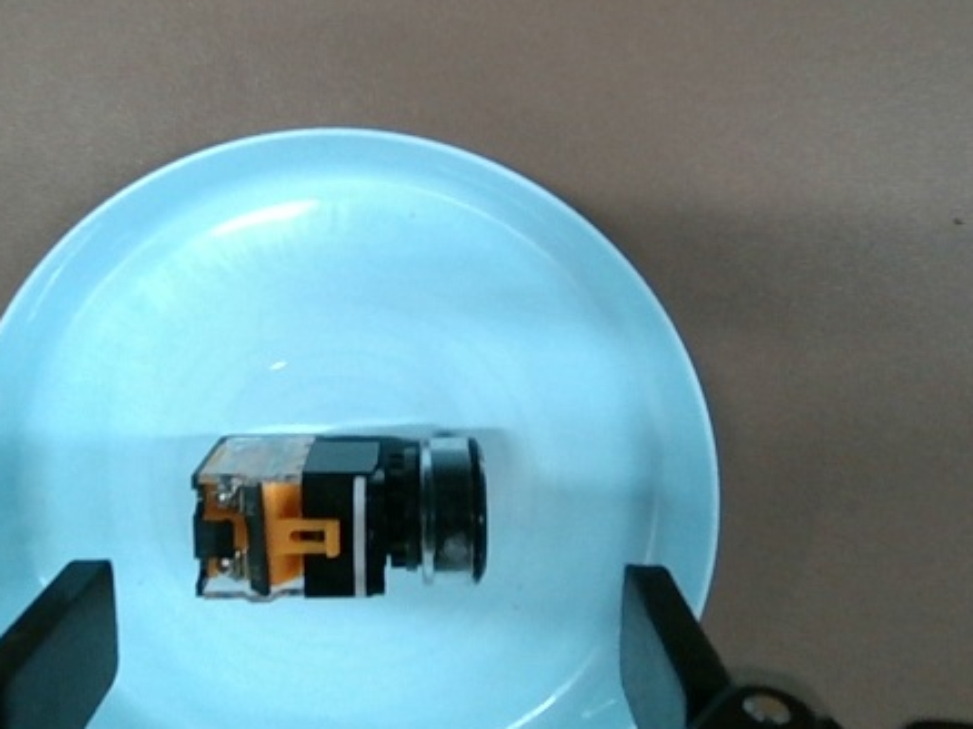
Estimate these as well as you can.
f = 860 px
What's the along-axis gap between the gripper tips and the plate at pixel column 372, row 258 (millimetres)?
58 mm
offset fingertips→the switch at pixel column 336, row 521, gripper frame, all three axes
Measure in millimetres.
Left: 9 mm, up: 7 mm, forward: 30 mm
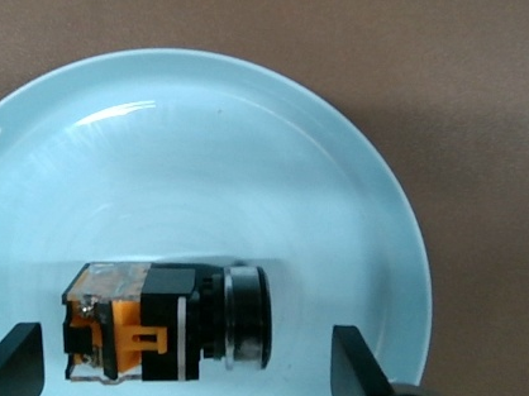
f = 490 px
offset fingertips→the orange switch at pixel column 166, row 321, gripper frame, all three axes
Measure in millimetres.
Left: 6 mm, up: 14 mm, back: 9 mm
